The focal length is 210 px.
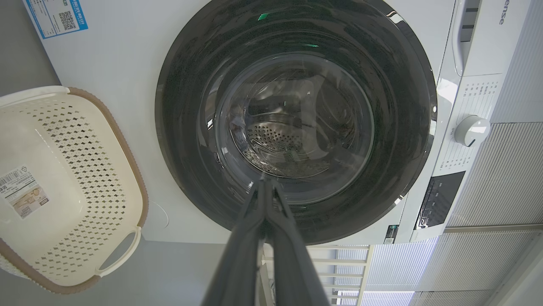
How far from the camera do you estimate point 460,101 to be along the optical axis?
313 millimetres

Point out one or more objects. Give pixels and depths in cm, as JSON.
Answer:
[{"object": "white knob", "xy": [471, 131], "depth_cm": 31.8}]

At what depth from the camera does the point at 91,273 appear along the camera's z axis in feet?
1.034

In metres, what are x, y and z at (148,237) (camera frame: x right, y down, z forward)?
(-0.331, 0.248, 0.563)

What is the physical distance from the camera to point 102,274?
31.7cm

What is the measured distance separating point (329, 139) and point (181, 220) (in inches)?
15.69

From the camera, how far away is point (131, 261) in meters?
0.543

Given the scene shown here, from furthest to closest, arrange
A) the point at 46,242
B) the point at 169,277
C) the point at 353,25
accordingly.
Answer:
the point at 169,277 → the point at 46,242 → the point at 353,25

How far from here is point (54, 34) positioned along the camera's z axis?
0.328 metres

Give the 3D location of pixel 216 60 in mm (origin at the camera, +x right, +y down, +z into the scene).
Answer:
(-77, -126, 302)

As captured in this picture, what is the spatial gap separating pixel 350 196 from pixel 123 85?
0.456m

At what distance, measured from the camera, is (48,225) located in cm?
35.9

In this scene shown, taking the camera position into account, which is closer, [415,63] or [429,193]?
[415,63]

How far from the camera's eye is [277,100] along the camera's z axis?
1.235 ft

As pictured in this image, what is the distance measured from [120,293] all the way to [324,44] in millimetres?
713

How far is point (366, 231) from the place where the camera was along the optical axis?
0.452 meters

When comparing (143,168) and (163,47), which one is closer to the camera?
(163,47)

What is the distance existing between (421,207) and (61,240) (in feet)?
2.246
